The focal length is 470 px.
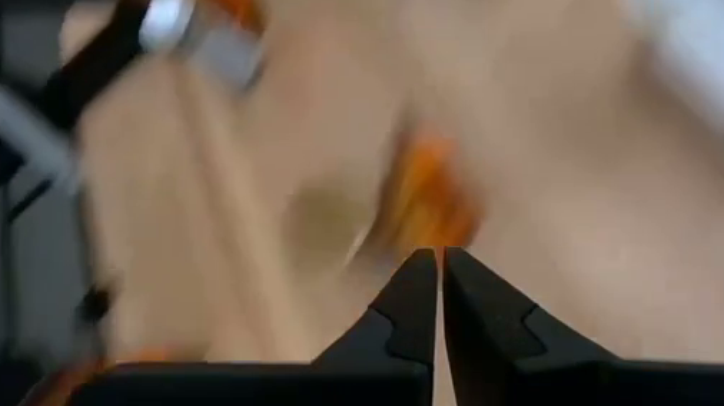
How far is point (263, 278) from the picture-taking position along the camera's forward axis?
1.361ft

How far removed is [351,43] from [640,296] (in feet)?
1.027

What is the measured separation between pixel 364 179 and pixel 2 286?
7.811 ft

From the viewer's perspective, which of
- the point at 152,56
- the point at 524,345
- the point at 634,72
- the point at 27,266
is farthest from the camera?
the point at 27,266

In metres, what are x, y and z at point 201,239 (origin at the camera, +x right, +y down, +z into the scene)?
(-0.156, 0.035, 0.464)

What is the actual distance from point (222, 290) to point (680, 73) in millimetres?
401

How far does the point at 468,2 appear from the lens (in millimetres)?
374

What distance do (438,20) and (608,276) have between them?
0.798ft

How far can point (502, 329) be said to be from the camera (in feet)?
0.215

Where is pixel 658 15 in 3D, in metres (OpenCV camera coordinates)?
(0.160, -0.102, 0.235)

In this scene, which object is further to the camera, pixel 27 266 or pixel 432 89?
pixel 27 266

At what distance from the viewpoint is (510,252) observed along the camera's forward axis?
0.314 m

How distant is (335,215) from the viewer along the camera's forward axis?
1.285 feet

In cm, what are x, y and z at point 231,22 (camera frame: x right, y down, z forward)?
(-12.6, -17.5, 45.0)

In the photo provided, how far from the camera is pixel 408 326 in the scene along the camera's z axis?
0.067 metres

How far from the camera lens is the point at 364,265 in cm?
36.6

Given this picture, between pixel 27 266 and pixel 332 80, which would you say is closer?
pixel 332 80

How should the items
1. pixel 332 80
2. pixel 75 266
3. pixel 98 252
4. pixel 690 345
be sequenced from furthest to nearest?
pixel 75 266
pixel 98 252
pixel 332 80
pixel 690 345

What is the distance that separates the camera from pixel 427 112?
370mm

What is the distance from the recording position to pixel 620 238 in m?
0.281

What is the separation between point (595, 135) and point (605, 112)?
1.7 centimetres

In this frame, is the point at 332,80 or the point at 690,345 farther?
the point at 332,80
